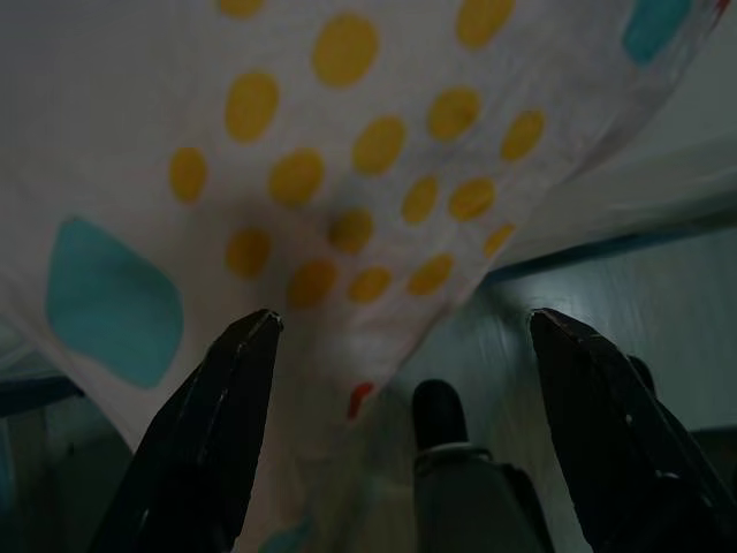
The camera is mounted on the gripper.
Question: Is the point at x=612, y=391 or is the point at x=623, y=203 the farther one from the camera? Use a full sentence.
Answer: Given the point at x=612, y=391 and the point at x=623, y=203, the farther one from the lens is the point at x=623, y=203.

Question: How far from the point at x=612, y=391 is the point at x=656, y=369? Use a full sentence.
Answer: From the point at x=656, y=369 to the point at x=612, y=391 it is 67.3 cm.

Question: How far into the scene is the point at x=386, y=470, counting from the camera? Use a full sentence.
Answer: From the viewpoint of this photo, the point at x=386, y=470 is 67.6 cm away.

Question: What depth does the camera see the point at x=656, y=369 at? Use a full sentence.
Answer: The estimated depth of the point at x=656, y=369 from the camera is 64.2 cm.

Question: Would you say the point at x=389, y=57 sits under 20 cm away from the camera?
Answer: Yes.

